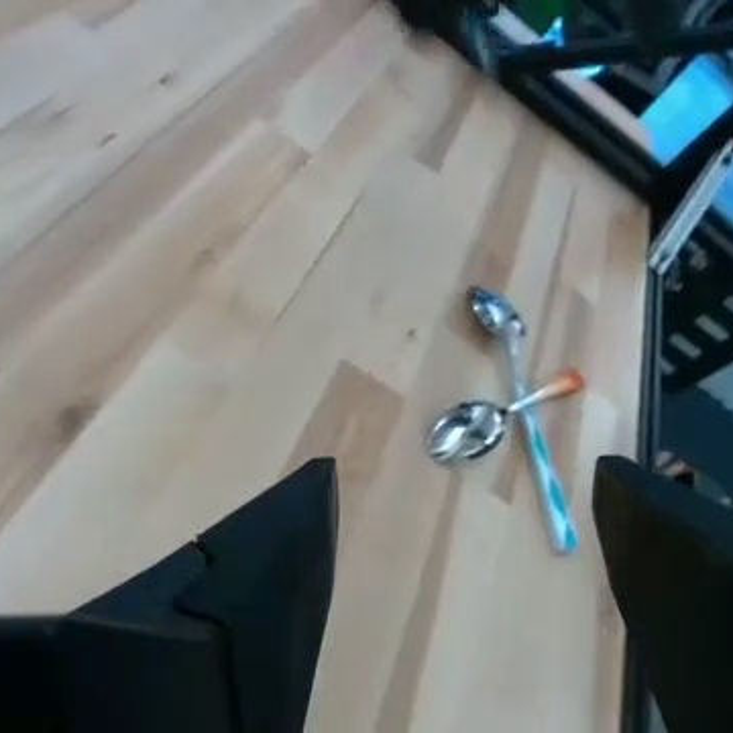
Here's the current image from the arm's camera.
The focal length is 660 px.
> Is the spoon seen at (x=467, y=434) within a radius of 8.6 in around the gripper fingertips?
no
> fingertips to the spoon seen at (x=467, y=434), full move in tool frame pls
right: 1.0 in, down: 4.8 in, forward: 10.9 in
